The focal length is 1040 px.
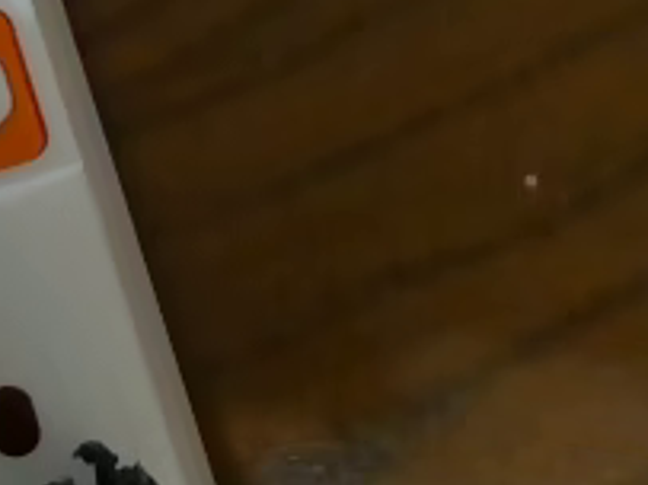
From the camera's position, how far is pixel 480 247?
0.118 m

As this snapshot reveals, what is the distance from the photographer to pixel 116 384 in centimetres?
10.0

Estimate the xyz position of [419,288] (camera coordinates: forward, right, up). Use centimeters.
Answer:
(11.9, 1.0, -0.5)

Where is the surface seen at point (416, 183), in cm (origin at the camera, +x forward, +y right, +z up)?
(11.8, 0.9, 0.6)

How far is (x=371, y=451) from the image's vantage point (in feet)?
0.395

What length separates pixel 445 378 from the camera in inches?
4.71

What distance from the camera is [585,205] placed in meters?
0.118

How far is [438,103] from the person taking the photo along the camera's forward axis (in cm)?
11.7

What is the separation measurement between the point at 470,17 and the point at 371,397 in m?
0.042

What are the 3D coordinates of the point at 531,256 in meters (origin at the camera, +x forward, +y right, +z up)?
(0.119, 0.021, -0.001)

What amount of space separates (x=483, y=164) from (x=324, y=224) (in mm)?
18

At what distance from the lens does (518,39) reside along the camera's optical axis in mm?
116

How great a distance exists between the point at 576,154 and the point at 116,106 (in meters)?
0.049

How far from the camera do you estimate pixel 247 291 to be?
118mm

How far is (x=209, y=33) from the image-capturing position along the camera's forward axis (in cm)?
11.6

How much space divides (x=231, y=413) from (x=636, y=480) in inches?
1.66

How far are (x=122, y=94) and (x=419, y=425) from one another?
0.161 ft
